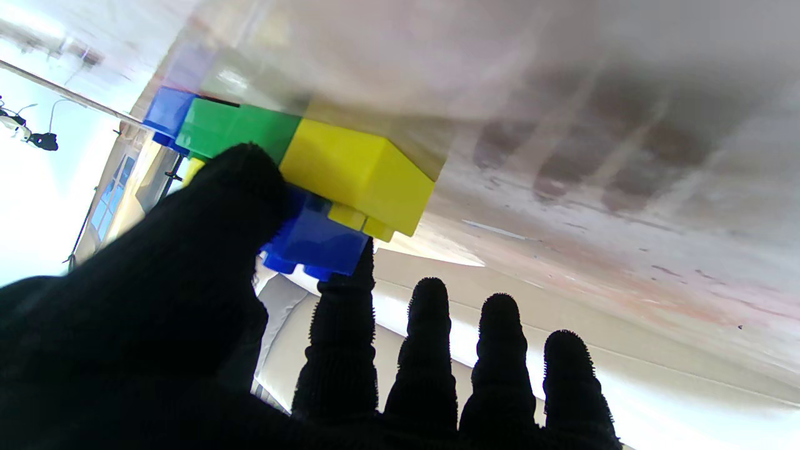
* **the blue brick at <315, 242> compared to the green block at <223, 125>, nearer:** blue brick
